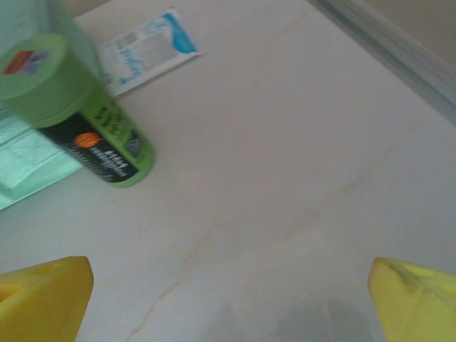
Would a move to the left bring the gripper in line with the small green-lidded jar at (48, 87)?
yes
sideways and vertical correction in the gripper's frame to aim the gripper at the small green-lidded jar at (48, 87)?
You'd move 9.5 centimetres left and 4.6 centimetres up.
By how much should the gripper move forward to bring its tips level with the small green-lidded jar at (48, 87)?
About 7.8 centimetres along the axis.
